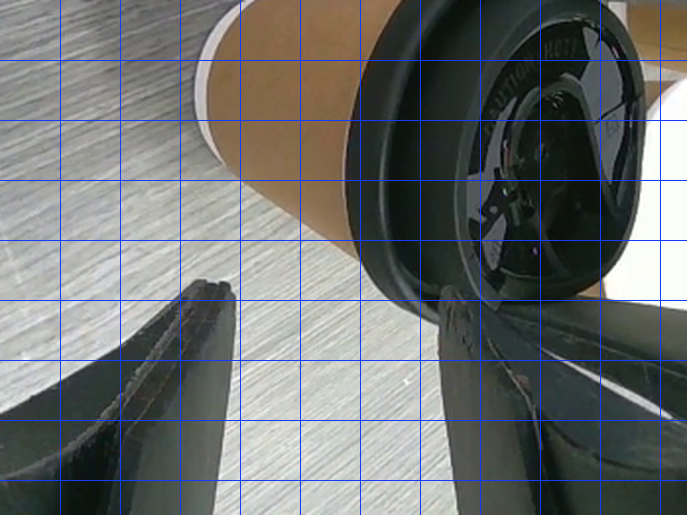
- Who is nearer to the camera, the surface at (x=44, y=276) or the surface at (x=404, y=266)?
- The surface at (x=404, y=266).
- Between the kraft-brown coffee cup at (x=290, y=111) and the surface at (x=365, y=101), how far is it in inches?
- About 1.1 inches.
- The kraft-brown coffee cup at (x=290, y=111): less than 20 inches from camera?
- Yep.
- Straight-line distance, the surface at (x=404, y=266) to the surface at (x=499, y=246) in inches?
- About 0.9 inches.
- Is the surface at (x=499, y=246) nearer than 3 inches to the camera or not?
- Nope.
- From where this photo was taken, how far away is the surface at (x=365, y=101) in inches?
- About 5.9 inches.
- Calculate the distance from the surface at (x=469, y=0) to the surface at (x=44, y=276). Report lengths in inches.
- About 5.4 inches.
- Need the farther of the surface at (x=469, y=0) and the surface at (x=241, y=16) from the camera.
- The surface at (x=241, y=16).
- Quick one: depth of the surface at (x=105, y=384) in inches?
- About 3.7 inches.
